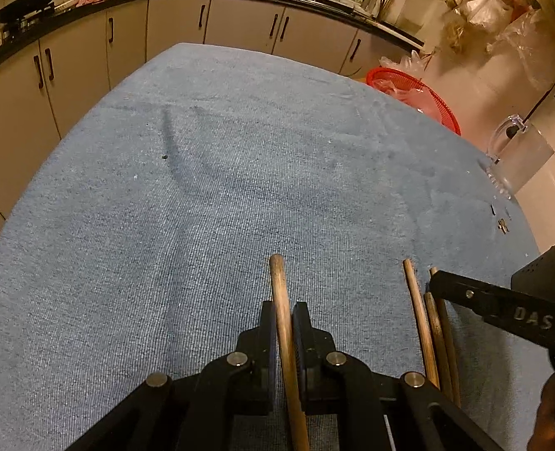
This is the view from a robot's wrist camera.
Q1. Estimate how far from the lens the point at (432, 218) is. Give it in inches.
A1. 8.3 inches

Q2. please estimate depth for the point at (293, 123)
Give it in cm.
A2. 23.0 centimeters

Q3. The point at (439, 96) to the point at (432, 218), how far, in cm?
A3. 95.1 centimeters

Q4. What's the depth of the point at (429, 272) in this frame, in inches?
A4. 6.7 inches

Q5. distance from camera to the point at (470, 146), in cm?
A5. 41.0 centimeters

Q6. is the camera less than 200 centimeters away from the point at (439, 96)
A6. yes

